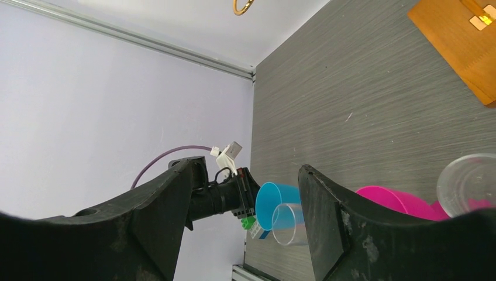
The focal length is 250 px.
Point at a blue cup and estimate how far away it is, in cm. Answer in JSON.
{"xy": [276, 193], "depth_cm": 46.8}
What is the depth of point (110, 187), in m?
0.740
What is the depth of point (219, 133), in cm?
94.4
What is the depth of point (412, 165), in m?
0.401
